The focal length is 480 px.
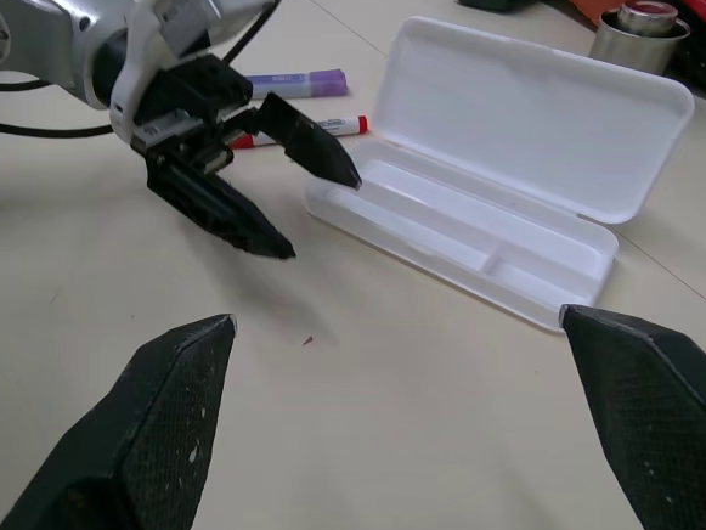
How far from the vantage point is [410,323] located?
26.4 cm

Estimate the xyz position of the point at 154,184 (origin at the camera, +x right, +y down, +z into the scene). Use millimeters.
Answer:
(-105, -43, 251)

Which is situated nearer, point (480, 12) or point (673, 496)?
point (673, 496)

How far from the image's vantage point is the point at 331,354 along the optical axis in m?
0.251

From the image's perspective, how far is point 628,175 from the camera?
0.298 m

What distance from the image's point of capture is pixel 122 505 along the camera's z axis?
56 millimetres

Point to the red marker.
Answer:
(334, 127)

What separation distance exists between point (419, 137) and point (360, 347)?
198 millimetres

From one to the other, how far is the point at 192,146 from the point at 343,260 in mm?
109

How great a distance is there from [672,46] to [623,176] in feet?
0.662

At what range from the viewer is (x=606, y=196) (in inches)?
12.19

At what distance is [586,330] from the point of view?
9.1cm

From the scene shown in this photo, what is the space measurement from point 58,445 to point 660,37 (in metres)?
0.529

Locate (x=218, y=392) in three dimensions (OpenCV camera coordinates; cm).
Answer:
(-2.6, 2.5, 9.2)

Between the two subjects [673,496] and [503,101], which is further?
[503,101]

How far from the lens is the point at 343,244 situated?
0.309 meters

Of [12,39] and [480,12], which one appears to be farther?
[480,12]

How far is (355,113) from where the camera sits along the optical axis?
0.446 metres
